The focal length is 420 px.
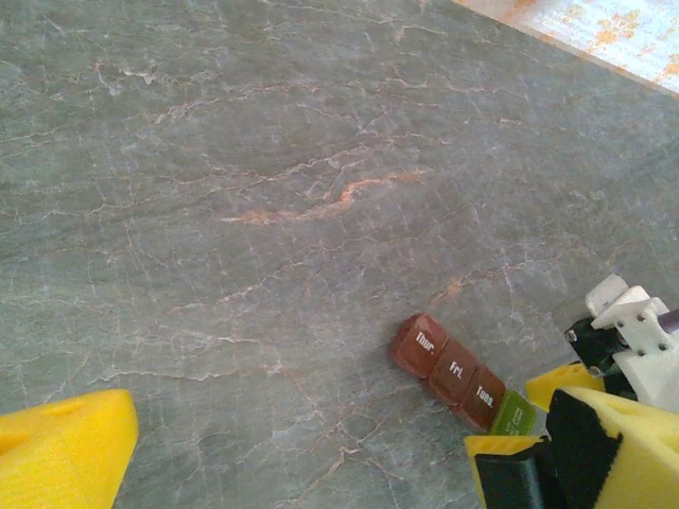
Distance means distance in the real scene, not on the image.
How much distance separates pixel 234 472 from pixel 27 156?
219mm

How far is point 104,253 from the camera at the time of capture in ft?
0.795

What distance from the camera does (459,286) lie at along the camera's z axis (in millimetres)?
339

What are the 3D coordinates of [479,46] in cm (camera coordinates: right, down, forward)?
(16.2, -23.5, 46.4)

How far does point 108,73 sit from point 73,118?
0.043 m

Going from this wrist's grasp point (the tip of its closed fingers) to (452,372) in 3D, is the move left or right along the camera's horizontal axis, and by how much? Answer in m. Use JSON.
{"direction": "right", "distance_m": 0.080}

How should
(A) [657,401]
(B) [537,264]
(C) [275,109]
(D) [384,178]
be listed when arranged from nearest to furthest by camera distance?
(A) [657,401] < (C) [275,109] < (D) [384,178] < (B) [537,264]

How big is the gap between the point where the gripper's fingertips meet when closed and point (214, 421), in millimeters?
170

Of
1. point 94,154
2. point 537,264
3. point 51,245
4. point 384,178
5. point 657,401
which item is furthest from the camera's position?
point 537,264

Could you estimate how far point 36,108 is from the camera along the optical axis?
9.99 inches

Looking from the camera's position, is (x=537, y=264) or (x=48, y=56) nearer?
(x=48, y=56)

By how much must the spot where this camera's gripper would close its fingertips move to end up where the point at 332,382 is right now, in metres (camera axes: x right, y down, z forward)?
(-0.002, 0.048, 0.178)

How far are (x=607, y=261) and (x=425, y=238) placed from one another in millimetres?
225

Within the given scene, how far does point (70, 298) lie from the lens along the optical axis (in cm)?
22.8

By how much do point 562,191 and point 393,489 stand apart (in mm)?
344

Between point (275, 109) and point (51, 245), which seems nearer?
point (51, 245)

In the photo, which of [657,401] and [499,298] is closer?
[657,401]

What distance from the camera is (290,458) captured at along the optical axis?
0.808 ft

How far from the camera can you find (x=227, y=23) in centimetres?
33.4

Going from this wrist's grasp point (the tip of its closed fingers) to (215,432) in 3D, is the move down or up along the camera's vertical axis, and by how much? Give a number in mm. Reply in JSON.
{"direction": "down", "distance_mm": 65}

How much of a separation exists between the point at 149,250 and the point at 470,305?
24.2 centimetres

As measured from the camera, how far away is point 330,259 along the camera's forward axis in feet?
0.985

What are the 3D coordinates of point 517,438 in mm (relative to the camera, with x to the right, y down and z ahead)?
(103, 103, 232)

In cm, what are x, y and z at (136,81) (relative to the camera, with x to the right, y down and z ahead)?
(-13.7, -12.1, 28.6)

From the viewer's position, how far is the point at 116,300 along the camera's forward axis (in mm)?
237

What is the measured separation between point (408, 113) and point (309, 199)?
0.144m

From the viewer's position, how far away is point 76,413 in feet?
0.252
